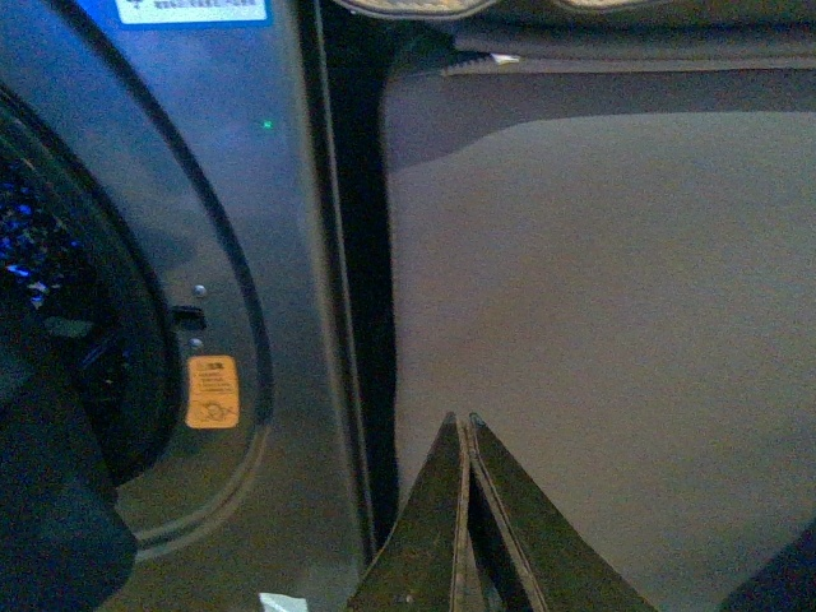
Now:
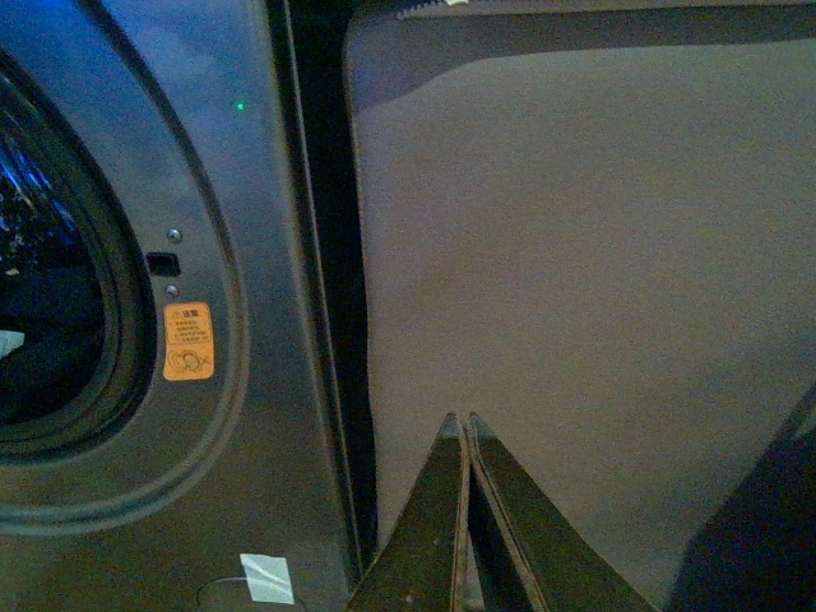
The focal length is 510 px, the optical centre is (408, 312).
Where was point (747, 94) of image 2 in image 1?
out of view
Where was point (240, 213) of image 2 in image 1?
[268, 272]
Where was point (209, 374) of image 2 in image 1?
[233, 423]
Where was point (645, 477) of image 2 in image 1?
[679, 535]
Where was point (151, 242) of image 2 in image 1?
[176, 297]
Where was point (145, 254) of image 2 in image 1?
[170, 307]
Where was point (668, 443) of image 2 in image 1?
[705, 503]
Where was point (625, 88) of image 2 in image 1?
[683, 156]
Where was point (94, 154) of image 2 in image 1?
[120, 211]
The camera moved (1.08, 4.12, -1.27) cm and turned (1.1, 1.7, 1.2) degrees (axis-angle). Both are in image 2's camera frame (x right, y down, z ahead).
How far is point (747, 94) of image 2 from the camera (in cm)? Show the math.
Match in image 1: out of view, so can't triangulate
Depth ≈ 24.8 cm
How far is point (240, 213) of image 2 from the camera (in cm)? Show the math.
Match in image 1: (268, 272)
Lens distortion: small
With the camera's turn undone = (268, 272) rotated by (-1.1, -1.7, -1.2) degrees = (251, 285)
Shift in y = 285 − 213 = 72 px
Pixels from centre = 285 − 312 = -27 px
Depth = (focal length × move down − pixels from centre × move ahead) ÷ shift = (510 × 4.12 − (-27) × (-1.27)) ÷ 72 = (2101.2 − 34.29) ÷ 72 = 2066.91 ÷ 72 = 28.7 cm
